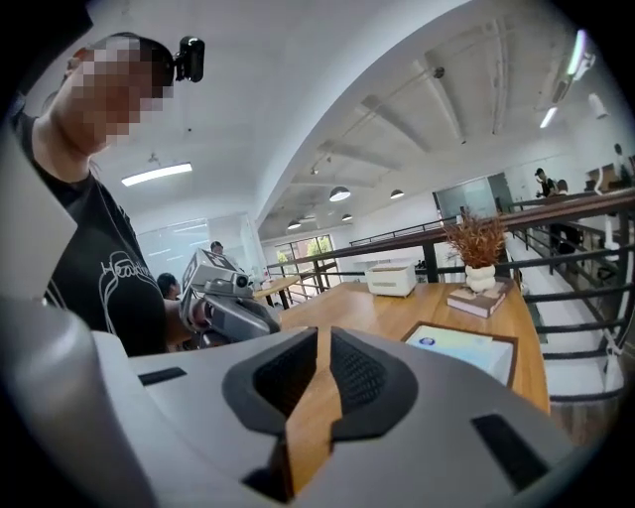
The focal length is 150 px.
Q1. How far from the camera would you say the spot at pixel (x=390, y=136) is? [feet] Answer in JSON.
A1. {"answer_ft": 10.9}

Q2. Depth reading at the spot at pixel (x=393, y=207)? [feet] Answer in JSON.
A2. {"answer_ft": 19.2}

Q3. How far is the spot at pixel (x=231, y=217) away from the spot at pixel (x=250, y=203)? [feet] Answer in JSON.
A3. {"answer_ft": 1.9}

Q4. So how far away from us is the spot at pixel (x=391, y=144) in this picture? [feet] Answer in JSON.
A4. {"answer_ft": 12.1}

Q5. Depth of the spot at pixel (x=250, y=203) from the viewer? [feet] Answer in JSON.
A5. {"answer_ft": 11.3}

